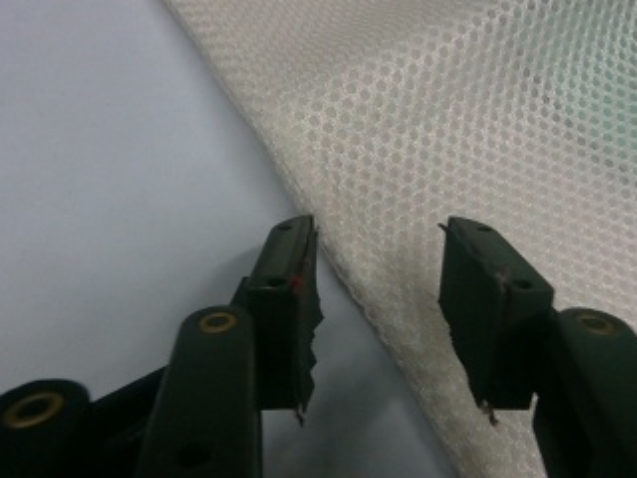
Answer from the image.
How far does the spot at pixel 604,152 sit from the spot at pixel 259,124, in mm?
115 mm.

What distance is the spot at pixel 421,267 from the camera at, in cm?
11.1 cm.

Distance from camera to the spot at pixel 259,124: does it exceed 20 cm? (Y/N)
N.

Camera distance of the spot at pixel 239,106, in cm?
14.5 cm.

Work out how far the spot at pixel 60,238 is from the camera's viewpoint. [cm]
12.7 cm.

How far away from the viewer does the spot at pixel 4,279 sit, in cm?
12.1 cm.

